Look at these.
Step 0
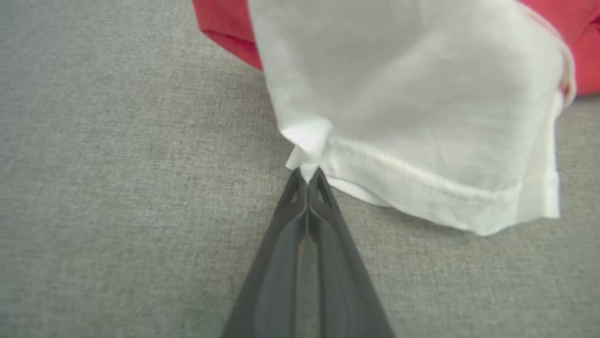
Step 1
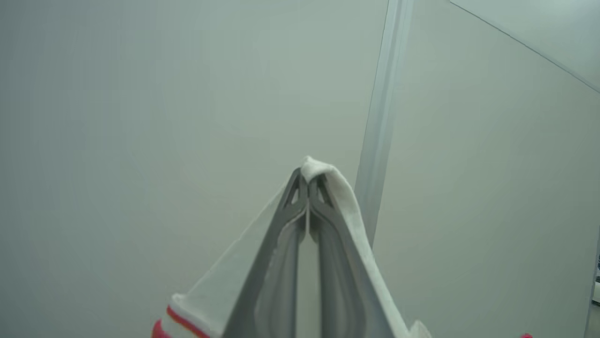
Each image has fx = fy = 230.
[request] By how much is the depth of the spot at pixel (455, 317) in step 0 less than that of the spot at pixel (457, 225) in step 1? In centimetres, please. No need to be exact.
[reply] 50 cm
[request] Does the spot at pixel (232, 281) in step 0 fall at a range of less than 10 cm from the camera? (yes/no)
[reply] Yes
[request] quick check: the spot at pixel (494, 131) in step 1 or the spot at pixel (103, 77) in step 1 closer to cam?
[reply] The spot at pixel (103, 77) in step 1
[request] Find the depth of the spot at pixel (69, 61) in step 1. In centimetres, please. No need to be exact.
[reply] 30 cm
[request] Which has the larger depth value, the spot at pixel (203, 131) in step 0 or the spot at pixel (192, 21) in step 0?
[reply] The spot at pixel (192, 21) in step 0
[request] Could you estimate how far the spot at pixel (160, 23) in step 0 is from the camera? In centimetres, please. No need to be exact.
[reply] 13 cm
